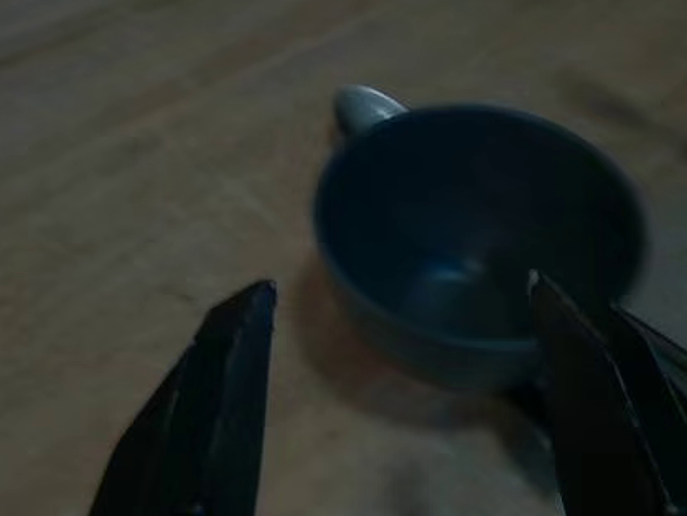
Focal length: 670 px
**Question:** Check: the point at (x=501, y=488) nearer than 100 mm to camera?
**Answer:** no

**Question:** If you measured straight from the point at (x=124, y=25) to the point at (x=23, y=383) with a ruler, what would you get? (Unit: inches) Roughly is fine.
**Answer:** 9

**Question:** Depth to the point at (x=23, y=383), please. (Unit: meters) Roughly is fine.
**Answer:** 0.23

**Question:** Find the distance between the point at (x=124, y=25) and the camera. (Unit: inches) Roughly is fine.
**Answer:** 15

